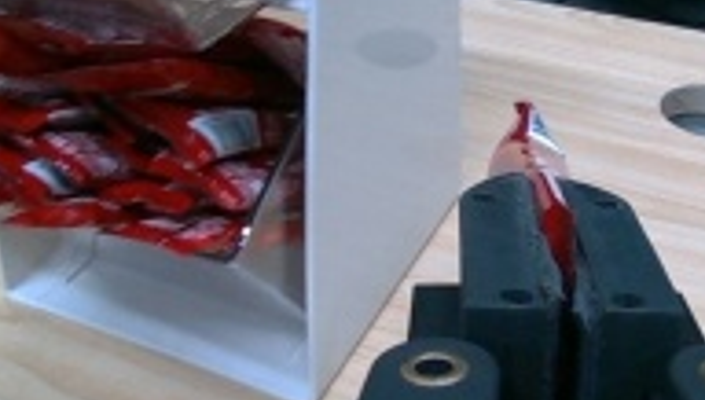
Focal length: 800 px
Question: Distance of the spot at column 317, row 255 from the lens, in cm?
Answer: around 24.2 centimeters

Question: Distance of the box at column 383, row 56 from the lens, in cm?
Answer: around 25.0 centimeters

Question: Distance of the spot at column 394, row 75 from the lens, in cm?
Answer: around 26.1 centimeters

Question: Distance of the spot at column 684, row 5 from the lens, in cm?
Answer: around 177.9 centimeters

Question: Distance of the spot at column 589, row 207 from the lens, in cm?
Answer: around 10.0 centimeters

Question: Distance of the spot at column 295, row 181 from the lens, in cm?
Answer: around 23.5 centimeters

Question: Camera-to-spot at column 394, row 152 range, in cm?
Answer: around 27.6 centimeters

